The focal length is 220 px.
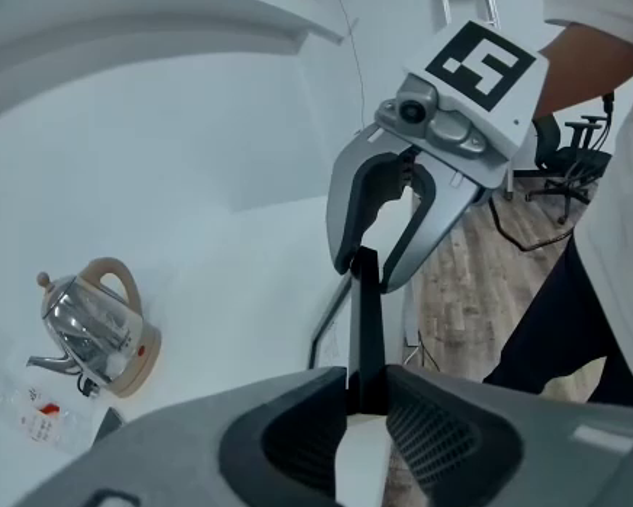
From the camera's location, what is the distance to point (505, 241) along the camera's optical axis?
1.095 meters

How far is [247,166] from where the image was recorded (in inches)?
33.45

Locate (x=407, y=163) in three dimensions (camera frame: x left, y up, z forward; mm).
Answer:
(-64, 68, 145)

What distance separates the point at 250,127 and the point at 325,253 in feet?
2.462

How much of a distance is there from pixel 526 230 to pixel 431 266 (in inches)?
30.32

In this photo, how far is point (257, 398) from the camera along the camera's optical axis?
0.062 metres

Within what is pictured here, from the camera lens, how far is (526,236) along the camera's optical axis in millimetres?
1035

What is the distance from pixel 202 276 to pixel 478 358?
3.455ft

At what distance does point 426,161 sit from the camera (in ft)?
0.429

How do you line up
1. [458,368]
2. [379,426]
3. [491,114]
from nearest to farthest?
[491,114]
[379,426]
[458,368]

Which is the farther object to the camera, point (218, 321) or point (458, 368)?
point (458, 368)

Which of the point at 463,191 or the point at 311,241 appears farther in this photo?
the point at 311,241

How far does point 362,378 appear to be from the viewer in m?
0.096

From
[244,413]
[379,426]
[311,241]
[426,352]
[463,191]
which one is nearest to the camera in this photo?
[244,413]

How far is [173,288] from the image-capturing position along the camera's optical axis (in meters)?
0.524

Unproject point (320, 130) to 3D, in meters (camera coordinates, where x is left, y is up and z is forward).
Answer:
(0.002, 0.835, 1.398)

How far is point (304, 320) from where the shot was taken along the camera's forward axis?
30.4cm

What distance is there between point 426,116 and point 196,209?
2.305 ft

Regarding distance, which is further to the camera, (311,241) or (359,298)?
(311,241)

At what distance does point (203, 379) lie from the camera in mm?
285

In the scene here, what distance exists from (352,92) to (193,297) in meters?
1.838

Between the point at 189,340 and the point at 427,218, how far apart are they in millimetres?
414

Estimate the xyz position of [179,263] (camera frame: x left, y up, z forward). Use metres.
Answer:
(0.392, -0.026, 0.603)
